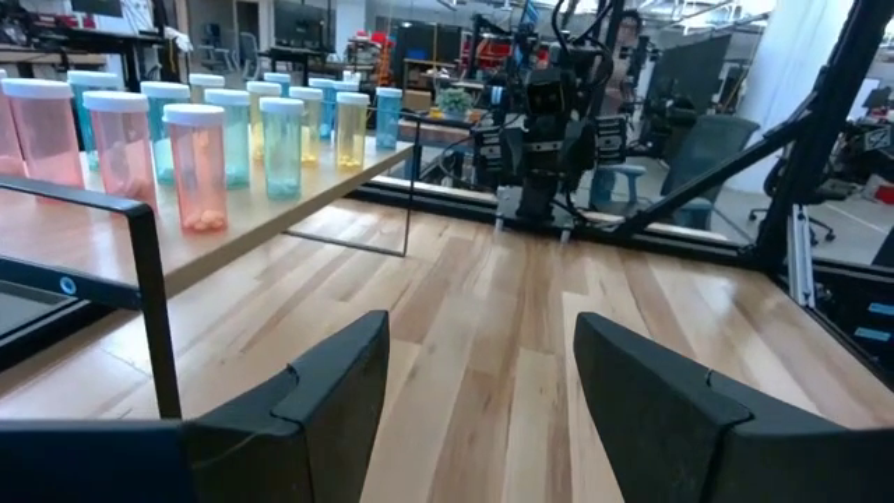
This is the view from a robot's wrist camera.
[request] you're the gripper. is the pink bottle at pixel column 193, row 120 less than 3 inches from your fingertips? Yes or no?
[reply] No.
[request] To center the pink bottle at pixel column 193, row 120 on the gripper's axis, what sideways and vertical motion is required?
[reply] 5.0 inches left, 1.7 inches up.
